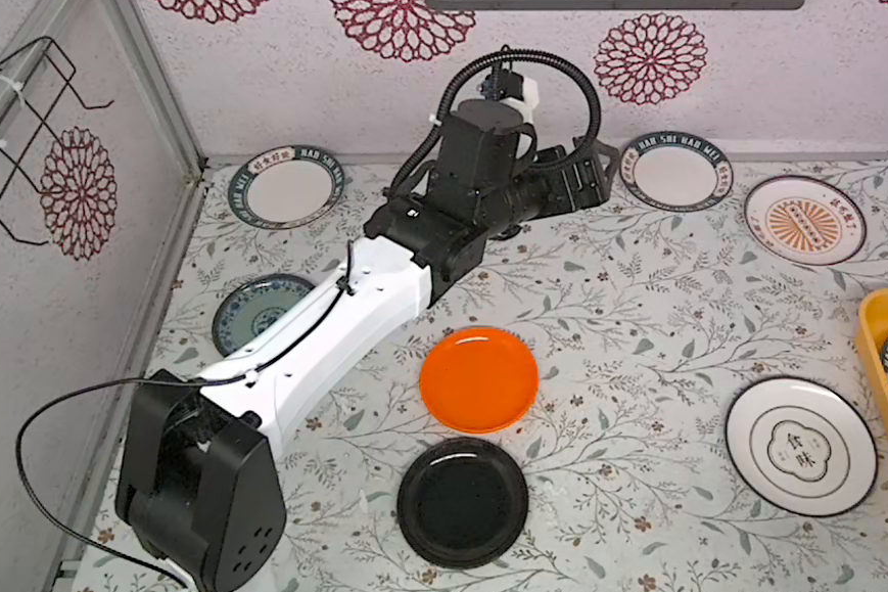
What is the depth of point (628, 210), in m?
1.184
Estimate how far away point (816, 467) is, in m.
0.906
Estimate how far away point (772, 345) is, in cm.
102.8
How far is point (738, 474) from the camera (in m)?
0.895
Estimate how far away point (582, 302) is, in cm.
106.9
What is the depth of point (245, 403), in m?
0.470
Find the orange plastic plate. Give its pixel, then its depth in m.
(476, 379), 0.989 m
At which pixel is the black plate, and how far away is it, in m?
(463, 502), 0.876 m
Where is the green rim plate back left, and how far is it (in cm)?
(275, 188), 120.6 cm
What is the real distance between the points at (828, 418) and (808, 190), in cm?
39.0
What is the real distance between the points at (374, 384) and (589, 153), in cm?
46.0
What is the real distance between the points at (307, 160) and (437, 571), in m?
0.684
